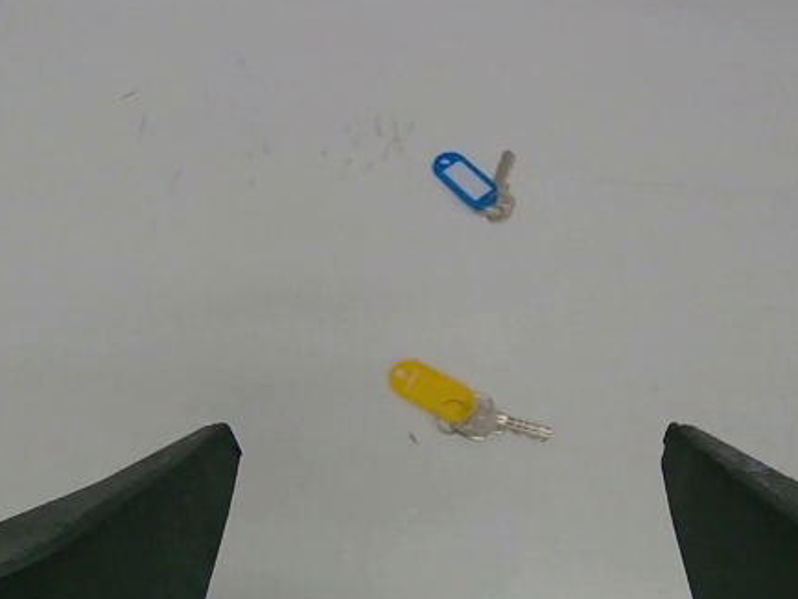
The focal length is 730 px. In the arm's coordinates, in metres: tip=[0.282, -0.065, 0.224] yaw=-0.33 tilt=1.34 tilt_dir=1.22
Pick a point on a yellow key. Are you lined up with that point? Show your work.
Yellow key: pixel (417, 380)
Going straight down, the gripper lands at: (426, 588)
Error right in the picture: about -0.007 m
Error up in the picture: about 0.103 m
Picture right, in the arm's axes = (cos(yaw), sin(yaw)) = (cos(-0.33), sin(-0.33)) = (0.946, -0.324)
Picture up, in the arm's axes = (-sin(yaw), cos(yaw)) = (0.324, 0.946)
Move = error right * picture right + error up * picture up = -0.007 * (0.946, -0.324) + 0.103 * (0.324, 0.946) = (0.027, 0.100) m
Target = tip + move = (0.282, -0.065) + (0.027, 0.100) = (0.309, 0.035) m
Distance to move = sqrt(0.027^2 + 0.100^2) = 0.104 m
Lined up (within 0.02 m)? 0.104 >= 0.02, so no
